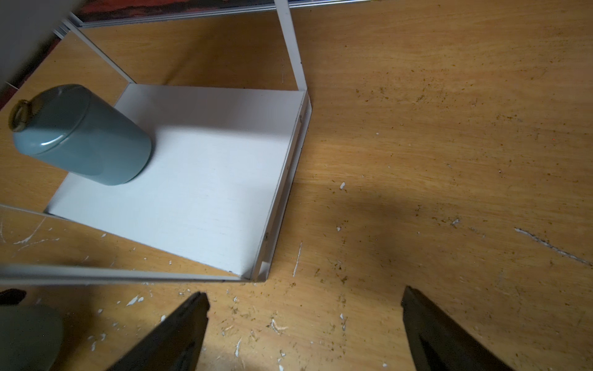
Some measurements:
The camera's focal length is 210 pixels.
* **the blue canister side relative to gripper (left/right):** Left
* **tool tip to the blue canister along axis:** 11.6 centimeters
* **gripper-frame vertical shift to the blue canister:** 4.7 centimeters up
